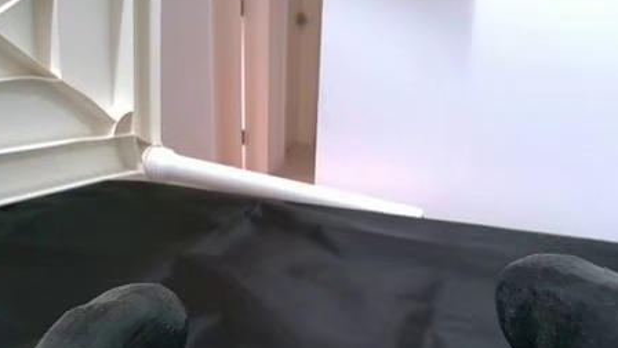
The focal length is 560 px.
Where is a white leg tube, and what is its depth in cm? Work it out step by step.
Pixel: (167, 166)
Edges: (143, 160), (422, 216)
Size in pixels = √((422 − 143)² + (216 − 160)²) = 285 px
Actual size ≈ 36.9 cm
Depth = focal length × actual size / size in pixels = 560 × 36.9 / 285 = 72.5 cm
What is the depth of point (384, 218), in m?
0.594
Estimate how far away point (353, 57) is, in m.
0.691
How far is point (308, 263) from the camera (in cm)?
48.8
